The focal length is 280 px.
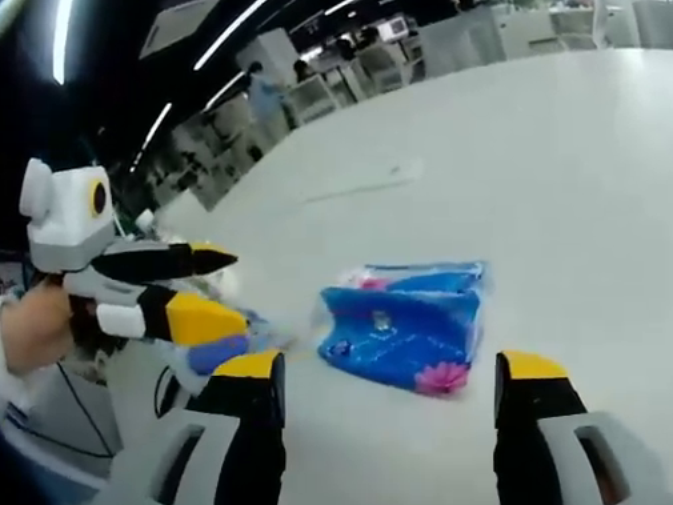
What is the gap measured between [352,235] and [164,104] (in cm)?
566.1

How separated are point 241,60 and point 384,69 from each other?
3.335 meters

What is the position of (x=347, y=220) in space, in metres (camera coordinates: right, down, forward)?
(0.014, -0.043, 0.382)

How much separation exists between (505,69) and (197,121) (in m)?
5.325

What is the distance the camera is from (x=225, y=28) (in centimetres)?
330.2

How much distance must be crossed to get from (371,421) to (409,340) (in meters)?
0.069

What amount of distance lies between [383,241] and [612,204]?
24.6cm

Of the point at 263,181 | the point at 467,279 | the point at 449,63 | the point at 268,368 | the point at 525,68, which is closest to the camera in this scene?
the point at 268,368

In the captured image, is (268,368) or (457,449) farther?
(457,449)

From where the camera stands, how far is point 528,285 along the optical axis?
0.578 ft

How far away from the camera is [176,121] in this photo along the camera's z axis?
4.281 metres

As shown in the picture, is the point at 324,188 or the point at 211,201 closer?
the point at 324,188

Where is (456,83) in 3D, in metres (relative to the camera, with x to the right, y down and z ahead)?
(0.306, -0.452, 0.604)

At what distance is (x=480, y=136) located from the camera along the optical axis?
35.5 centimetres

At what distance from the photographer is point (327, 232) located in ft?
1.272

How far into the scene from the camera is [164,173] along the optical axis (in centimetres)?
447.2

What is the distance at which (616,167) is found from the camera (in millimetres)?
175

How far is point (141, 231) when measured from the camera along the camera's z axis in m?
0.394

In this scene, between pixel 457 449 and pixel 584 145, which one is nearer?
pixel 457 449

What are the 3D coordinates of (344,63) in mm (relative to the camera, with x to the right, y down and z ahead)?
(12, -2438, 3076)

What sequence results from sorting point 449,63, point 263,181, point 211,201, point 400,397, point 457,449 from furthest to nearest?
1. point 211,201
2. point 449,63
3. point 263,181
4. point 400,397
5. point 457,449

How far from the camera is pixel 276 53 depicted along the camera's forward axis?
414.5 centimetres

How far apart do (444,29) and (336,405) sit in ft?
5.260
